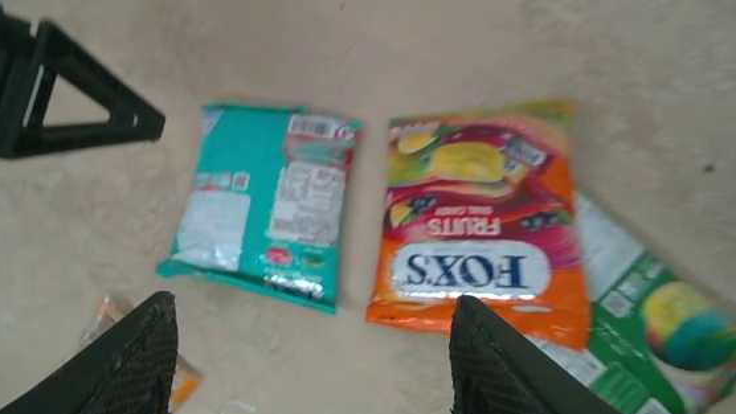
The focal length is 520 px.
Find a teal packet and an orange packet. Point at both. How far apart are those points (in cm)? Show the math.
Teal packet: pixel (258, 230), depth ≈ 37.6 cm
Orange packet: pixel (479, 181), depth ≈ 34.6 cm
Gap in the image plane ≈ 15.4 cm
Depth gap = 37.6 - 34.6 = 3.0 cm
Total distance = sqrt(gap in the image plane^2 + depth gap^2) = sqrt(15.4^2 + 3.0^2) = 15.7 cm
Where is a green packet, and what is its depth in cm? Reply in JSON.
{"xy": [659, 359], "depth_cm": 29.3}
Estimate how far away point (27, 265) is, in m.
0.429
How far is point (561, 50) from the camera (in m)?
0.426
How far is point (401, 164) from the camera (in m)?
0.385
